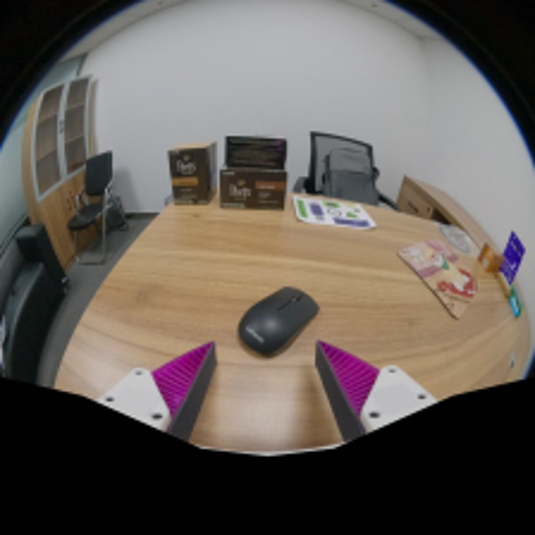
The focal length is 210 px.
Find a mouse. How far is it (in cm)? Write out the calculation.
Position in the image: (271, 326)
Endpoints: (257, 300), (295, 338)
Span in the image = √((295 - 257)² + (338 - 300)²) = 54 px
True span ≈ 6.0 cm
Depth = focal length × true span / span in the image = 210 × 6.0 / 54 = 23.3 cm
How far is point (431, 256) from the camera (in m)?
0.388
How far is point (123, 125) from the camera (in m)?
1.190
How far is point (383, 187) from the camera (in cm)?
150.8
